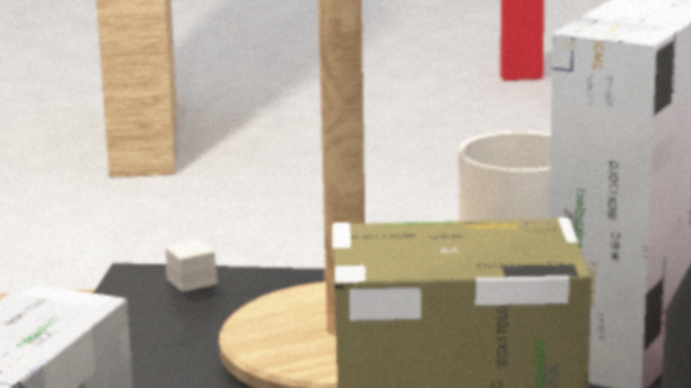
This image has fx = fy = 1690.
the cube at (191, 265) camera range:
110.0 cm
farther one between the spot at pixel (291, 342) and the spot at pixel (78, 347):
The spot at pixel (291, 342)
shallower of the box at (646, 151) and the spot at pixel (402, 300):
The spot at pixel (402, 300)
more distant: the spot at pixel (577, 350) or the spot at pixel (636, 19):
The spot at pixel (636, 19)
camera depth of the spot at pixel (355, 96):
95.3 cm
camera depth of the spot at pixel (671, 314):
59.5 cm
